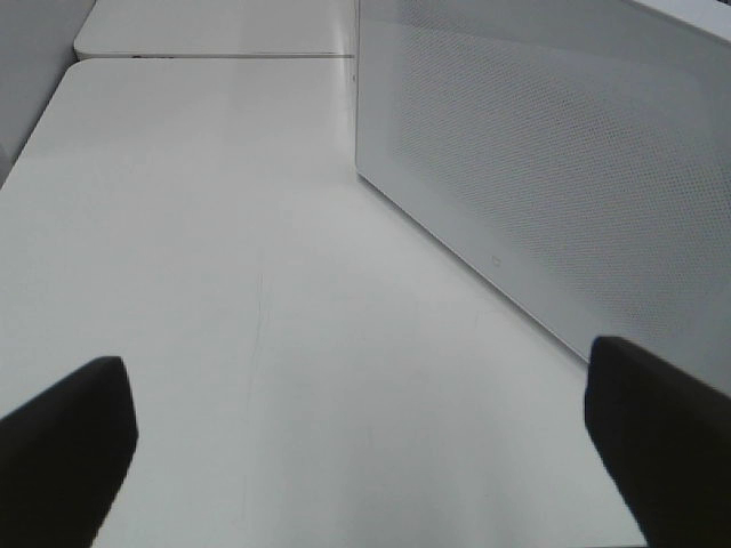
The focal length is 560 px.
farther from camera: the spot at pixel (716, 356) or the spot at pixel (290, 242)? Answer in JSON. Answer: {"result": "spot at pixel (290, 242)"}
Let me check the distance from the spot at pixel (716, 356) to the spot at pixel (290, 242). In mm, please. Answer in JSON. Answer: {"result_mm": 315}
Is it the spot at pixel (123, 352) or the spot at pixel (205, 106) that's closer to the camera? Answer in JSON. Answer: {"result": "spot at pixel (123, 352)"}
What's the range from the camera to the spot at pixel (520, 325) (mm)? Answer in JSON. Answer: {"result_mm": 427}
